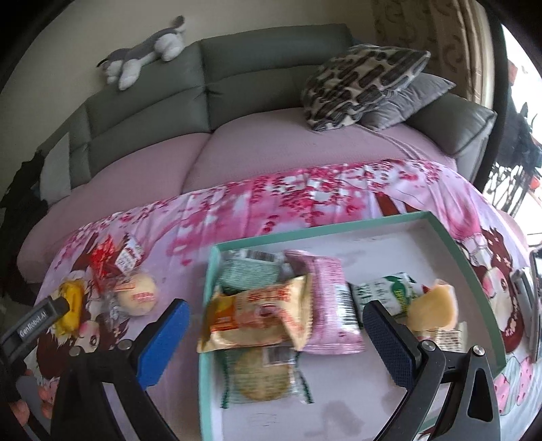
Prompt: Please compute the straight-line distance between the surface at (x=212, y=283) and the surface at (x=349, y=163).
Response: 34.6 centimetres

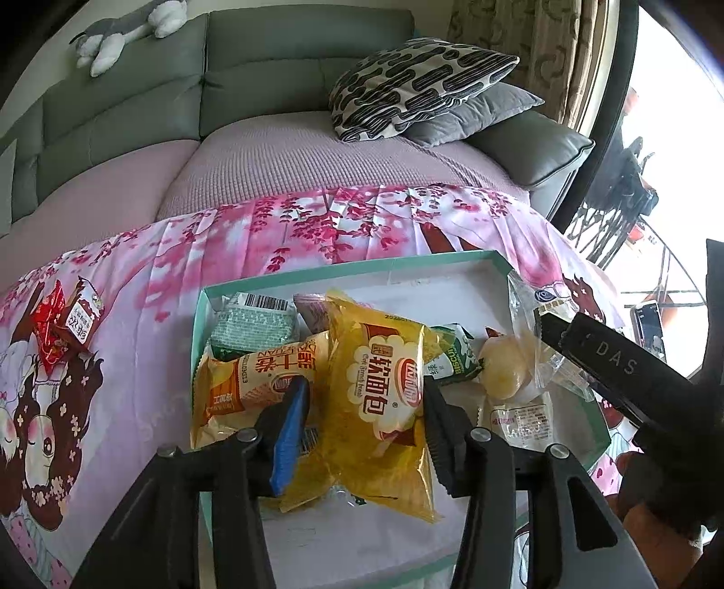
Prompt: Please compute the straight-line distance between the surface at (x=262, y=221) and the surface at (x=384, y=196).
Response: 17.1 centimetres

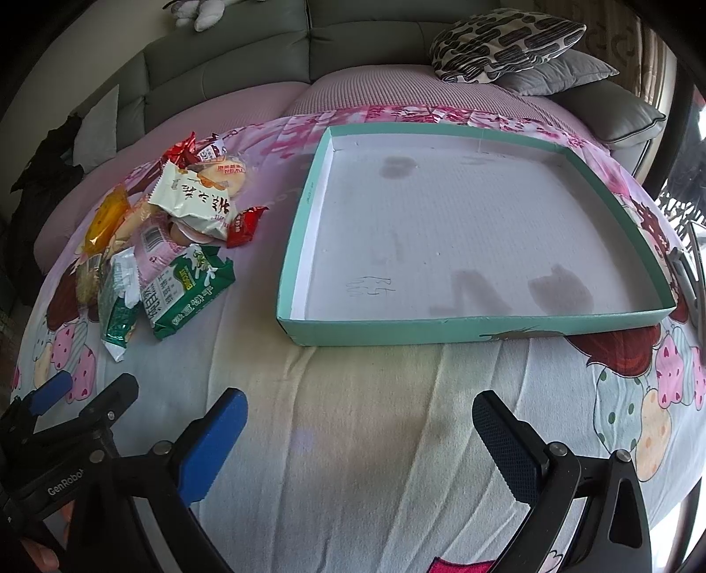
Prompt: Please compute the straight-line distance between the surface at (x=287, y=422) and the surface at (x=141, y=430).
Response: 11.2 centimetres

